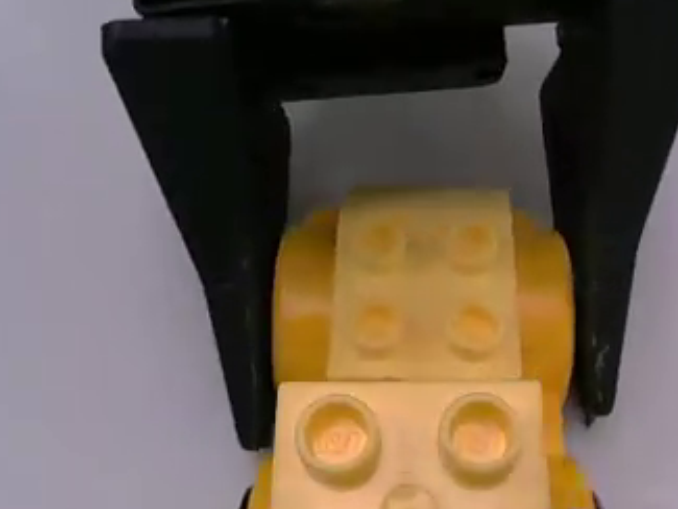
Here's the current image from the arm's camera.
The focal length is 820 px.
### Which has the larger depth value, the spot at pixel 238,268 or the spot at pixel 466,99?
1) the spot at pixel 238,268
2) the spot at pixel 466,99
2

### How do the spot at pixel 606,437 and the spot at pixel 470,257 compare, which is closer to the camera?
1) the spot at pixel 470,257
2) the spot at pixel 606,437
1

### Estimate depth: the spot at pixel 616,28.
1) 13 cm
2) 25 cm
1

